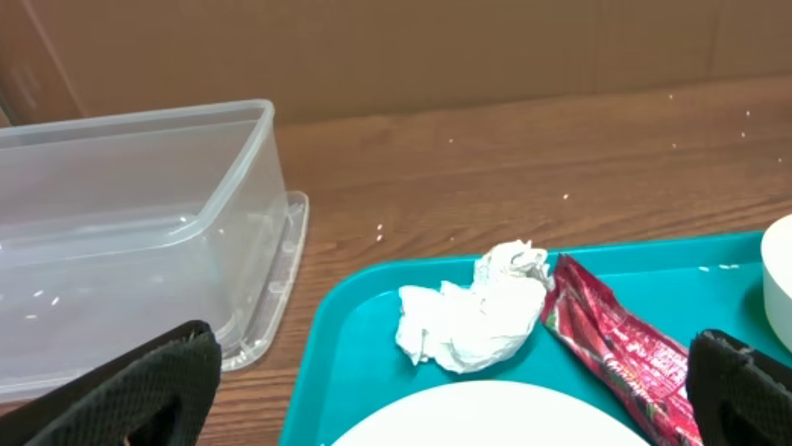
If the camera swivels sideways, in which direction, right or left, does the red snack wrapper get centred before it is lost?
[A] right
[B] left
A
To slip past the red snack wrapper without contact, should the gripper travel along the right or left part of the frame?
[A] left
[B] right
A
